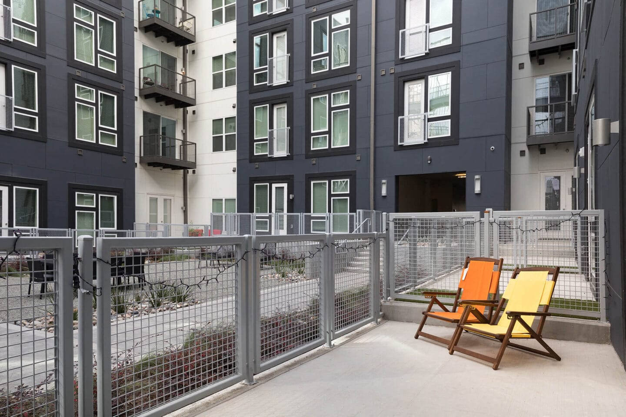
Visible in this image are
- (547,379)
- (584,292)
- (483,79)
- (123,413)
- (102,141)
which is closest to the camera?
(123,413)

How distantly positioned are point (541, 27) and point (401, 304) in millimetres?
12614

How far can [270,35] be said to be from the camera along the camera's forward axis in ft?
59.5

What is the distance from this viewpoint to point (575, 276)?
17.0ft

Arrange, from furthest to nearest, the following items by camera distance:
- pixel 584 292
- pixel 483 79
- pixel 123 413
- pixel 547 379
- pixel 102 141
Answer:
1. pixel 102 141
2. pixel 483 79
3. pixel 584 292
4. pixel 547 379
5. pixel 123 413

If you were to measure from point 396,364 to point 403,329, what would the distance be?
1.41 metres

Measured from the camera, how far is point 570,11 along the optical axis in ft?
44.8

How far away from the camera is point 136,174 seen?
18.3 m

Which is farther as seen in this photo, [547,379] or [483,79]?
[483,79]

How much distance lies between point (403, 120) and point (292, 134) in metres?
4.68

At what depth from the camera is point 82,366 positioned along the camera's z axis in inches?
95.1

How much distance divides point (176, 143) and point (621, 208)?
19.3 metres

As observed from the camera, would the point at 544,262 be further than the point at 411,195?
No

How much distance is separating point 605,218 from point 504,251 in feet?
3.93

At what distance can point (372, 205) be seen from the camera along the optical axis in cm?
1547

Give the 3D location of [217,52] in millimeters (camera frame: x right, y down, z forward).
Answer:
(-4494, -7360, 20141)

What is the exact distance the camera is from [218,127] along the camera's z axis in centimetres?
2011

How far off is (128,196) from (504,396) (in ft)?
55.4

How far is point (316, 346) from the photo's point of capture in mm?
4598

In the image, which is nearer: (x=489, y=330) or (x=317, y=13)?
(x=489, y=330)

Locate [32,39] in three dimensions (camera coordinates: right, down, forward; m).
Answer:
(-9.43, -5.68, 14.38)

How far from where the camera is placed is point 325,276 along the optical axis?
4684mm

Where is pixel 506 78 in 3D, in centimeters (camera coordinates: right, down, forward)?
(604, -406, 1337)
